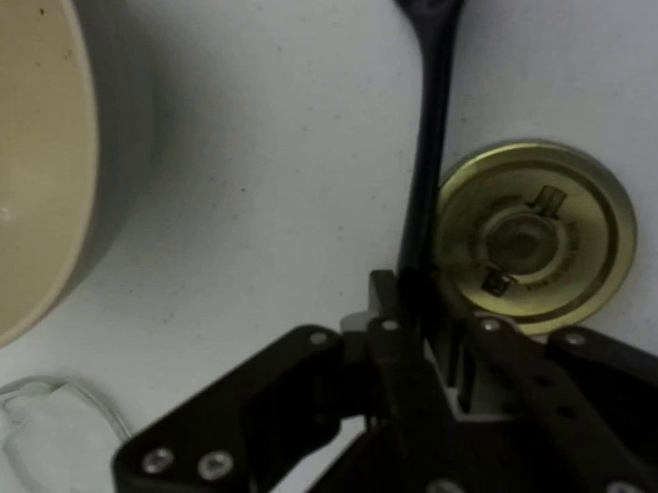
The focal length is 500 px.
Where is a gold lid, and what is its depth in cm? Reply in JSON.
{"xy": [575, 274], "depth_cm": 16.4}
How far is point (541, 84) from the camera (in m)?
0.158
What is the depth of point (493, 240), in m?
0.167
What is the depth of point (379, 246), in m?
0.184
